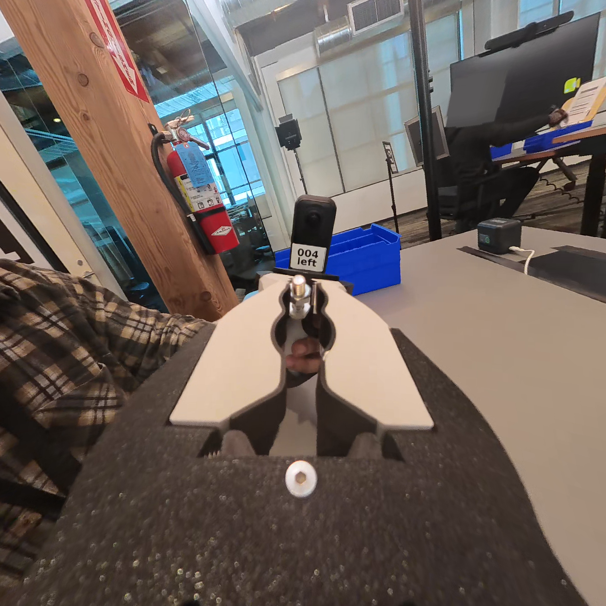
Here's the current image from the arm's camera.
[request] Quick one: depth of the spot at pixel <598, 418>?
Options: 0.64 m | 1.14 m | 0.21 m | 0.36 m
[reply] 0.21 m
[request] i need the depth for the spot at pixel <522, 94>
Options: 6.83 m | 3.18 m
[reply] 3.18 m
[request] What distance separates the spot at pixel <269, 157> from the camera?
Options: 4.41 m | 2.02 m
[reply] 4.41 m
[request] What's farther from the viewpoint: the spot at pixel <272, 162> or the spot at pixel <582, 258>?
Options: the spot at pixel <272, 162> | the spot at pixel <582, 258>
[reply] the spot at pixel <272, 162>
